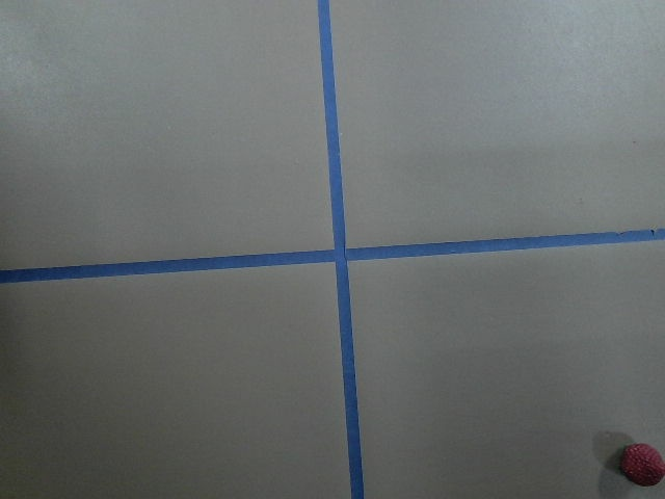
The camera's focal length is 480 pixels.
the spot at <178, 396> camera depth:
14.9 in
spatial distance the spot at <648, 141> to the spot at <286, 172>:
12.2 in
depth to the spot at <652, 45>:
16.5 in
